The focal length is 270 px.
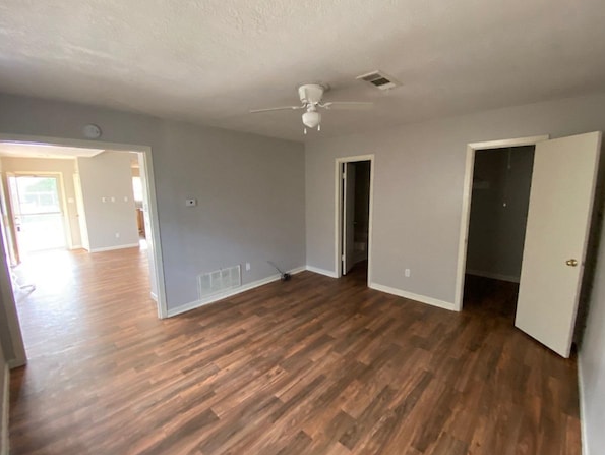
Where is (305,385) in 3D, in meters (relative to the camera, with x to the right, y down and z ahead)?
(0.03, 1.28, 2.19)

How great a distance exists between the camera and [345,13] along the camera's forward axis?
129cm

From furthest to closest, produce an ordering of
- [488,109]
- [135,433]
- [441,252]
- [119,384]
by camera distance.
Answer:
[441,252] > [488,109] > [119,384] > [135,433]

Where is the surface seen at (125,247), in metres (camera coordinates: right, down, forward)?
(-4.81, 0.55, 7.48)

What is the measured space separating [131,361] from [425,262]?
3.51m

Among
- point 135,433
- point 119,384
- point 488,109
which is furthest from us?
point 488,109

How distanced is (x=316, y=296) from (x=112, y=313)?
8.83 ft

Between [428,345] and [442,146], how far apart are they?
232 cm

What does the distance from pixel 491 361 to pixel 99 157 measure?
29.3ft

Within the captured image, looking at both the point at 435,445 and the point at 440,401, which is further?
the point at 440,401

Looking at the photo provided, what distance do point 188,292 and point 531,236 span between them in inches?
159

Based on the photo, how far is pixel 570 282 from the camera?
2.34 metres

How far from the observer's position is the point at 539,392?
2025 mm

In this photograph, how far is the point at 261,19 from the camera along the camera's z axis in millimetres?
1347

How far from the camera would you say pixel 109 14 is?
131cm

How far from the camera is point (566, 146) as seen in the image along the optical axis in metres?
2.37

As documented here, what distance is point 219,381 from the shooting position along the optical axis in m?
2.27

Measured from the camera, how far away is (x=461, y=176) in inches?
126

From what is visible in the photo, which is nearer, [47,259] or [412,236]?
[412,236]

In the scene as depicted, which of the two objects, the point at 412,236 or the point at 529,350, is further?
the point at 412,236

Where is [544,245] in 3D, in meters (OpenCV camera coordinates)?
(2.38, 0.18, 2.59)

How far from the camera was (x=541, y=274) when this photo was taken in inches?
104

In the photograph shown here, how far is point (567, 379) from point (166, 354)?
3.52 meters
